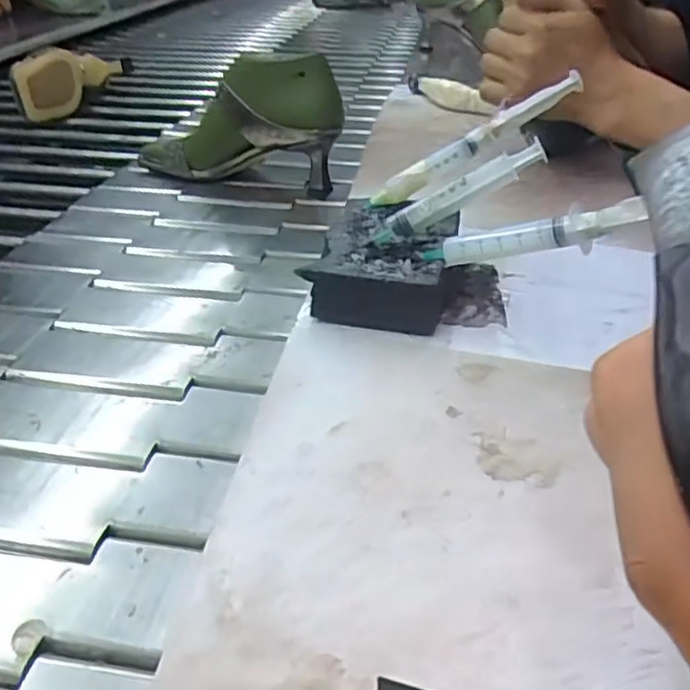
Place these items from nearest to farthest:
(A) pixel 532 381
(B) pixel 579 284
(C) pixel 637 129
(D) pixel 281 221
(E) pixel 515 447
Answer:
1. (E) pixel 515 447
2. (A) pixel 532 381
3. (B) pixel 579 284
4. (C) pixel 637 129
5. (D) pixel 281 221

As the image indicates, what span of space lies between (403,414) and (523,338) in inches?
4.04

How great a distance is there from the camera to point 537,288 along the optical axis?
1.483ft

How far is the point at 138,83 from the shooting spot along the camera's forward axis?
3.885 feet

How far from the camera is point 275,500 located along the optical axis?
29.0 centimetres

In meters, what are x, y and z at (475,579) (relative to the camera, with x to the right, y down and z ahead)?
(0.050, 0.089, 0.259)

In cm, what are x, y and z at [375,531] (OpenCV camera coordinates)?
(1.2, 7.5, 27.6)

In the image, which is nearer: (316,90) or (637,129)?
(637,129)

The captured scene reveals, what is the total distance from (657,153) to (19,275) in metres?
0.526

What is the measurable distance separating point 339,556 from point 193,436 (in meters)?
0.166

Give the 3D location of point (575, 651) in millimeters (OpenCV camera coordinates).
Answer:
(79, 106, 235)

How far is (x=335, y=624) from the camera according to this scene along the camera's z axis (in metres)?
0.241

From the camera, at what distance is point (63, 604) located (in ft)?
1.006

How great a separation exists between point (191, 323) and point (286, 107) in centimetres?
32.8

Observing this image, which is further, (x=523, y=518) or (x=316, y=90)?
(x=316, y=90)

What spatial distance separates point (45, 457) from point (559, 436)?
11.07 inches

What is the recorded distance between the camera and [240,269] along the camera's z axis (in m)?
0.590

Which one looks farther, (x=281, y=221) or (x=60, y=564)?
(x=281, y=221)

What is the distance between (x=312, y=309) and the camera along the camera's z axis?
40.6cm

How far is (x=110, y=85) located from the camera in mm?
1146

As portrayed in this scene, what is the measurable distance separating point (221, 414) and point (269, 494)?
138mm

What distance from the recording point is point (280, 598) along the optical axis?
25.0cm

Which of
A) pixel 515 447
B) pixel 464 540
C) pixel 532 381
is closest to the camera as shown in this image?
pixel 464 540
